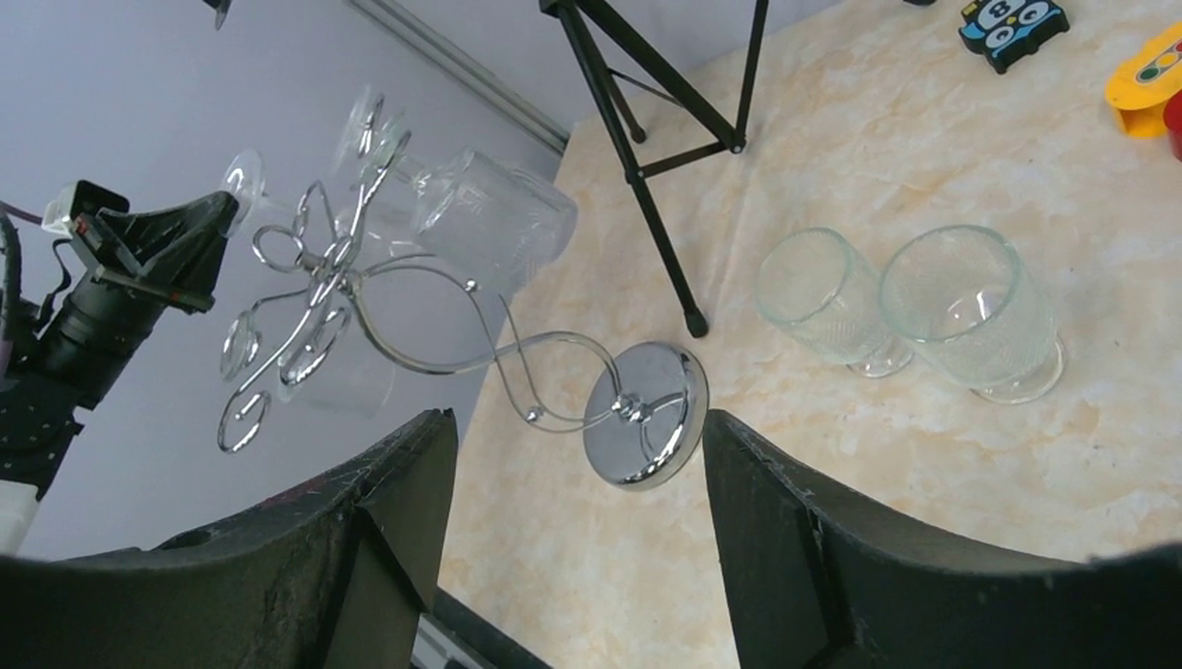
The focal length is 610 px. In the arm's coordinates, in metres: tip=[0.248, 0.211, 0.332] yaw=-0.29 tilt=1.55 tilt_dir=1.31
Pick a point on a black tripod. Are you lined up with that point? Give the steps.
Black tripod: at (637, 170)
Where the gripper would land if lowered straight down: (1006, 627)
Offset right in the picture ≈ -0.104 m
Offset up in the picture ≈ 0.355 m
Picture right, in the arm's axes = (cos(yaw), sin(yaw)) = (cos(-0.29), sin(-0.29)) = (0.958, -0.286)
Picture up, in the arm's axes = (-sin(yaw), cos(yaw)) = (0.286, 0.958)
Move = offset right * picture right + offset up * picture up = -0.104 * (0.958, -0.286) + 0.355 * (0.286, 0.958) = (0.002, 0.370) m
Goal = tip + move = (0.248, 0.211) + (0.002, 0.370) = (0.250, 0.581) m
Length of the move = sqrt(0.002^2 + 0.370^2) = 0.370 m
Lined up (within 0.02 m)? 0.370 >= 0.02, so no
